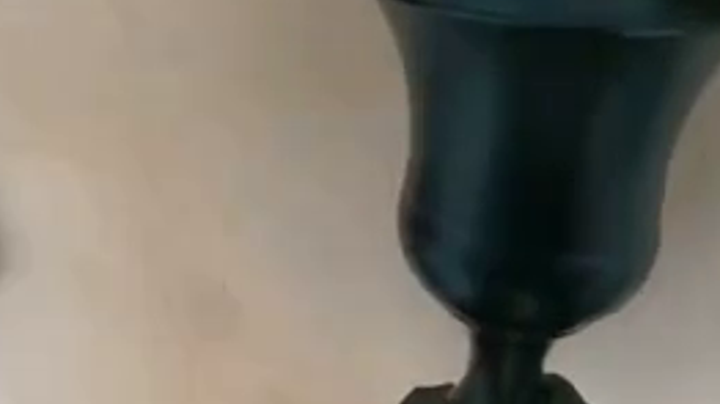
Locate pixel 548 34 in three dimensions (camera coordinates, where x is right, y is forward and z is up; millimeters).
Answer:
(16, 76, 14)

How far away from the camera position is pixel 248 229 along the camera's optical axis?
0.373ft

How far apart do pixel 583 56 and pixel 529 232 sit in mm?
17

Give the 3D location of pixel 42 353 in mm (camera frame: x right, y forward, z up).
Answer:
(-48, 135, -23)

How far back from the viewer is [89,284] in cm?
12.5

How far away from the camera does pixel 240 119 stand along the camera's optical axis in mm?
106

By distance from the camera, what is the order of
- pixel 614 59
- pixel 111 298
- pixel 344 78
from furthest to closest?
pixel 111 298, pixel 344 78, pixel 614 59

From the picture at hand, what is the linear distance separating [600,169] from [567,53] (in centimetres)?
1.1

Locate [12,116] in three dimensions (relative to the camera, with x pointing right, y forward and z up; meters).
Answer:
(-0.044, 0.115, 0.011)

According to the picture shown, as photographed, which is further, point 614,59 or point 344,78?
point 344,78

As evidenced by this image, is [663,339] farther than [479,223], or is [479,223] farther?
[663,339]

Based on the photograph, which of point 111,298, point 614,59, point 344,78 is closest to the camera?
point 614,59

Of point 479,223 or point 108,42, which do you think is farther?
point 108,42

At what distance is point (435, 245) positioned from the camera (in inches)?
3.50

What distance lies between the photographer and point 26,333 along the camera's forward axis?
0.439 ft

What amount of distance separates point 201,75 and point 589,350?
0.058 m

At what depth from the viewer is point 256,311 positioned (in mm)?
120

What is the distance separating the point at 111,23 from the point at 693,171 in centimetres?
6.7

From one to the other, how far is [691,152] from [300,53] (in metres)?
0.044

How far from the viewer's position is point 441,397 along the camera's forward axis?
9.8cm

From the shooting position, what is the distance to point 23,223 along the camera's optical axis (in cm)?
12.3

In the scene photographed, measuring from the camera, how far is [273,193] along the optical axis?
0.361ft
